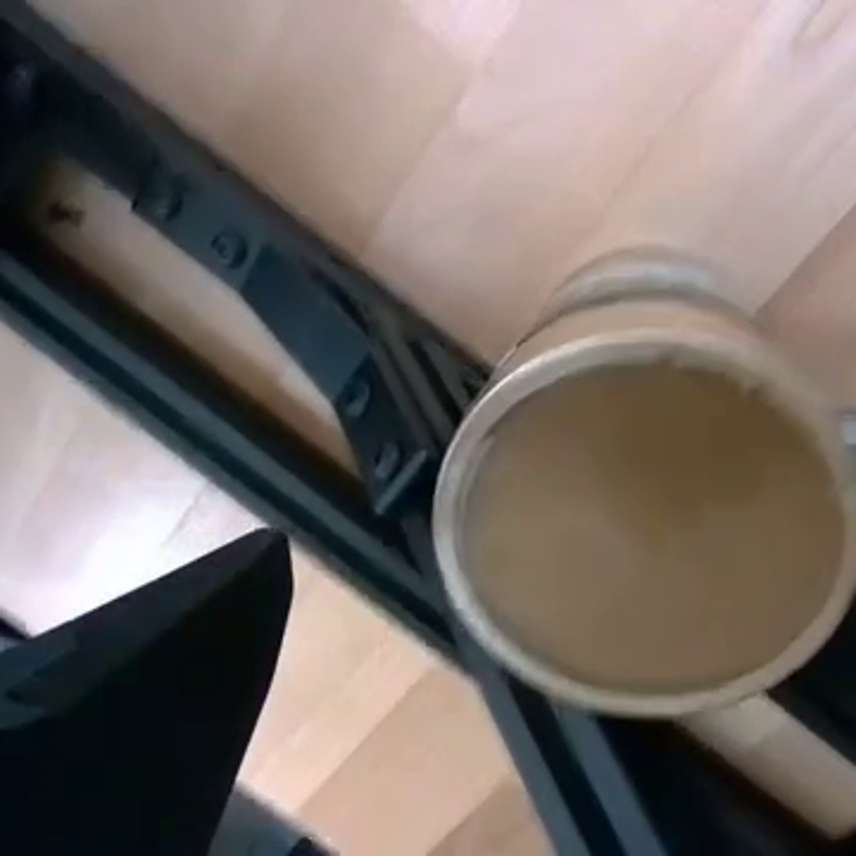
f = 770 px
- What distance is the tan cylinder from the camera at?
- Approximately 103 millimetres.
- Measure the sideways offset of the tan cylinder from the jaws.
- My estimate is 12 millimetres right.
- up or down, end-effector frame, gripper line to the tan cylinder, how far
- Estimate: 9 millimetres up.
